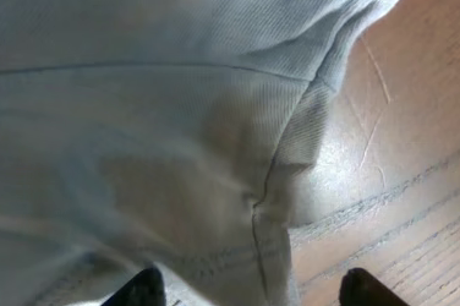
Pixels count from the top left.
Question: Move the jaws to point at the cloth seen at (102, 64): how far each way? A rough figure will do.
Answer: left: 1 inch; up: 2 inches

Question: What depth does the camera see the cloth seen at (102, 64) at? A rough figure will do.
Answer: around 3 inches

